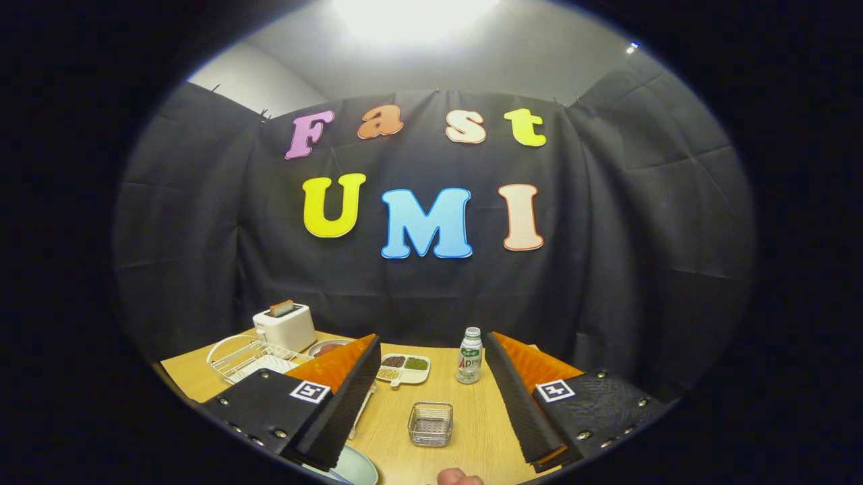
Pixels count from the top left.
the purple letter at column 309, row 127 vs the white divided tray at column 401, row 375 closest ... The white divided tray
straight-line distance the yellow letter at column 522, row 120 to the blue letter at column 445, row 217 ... 68.7 cm
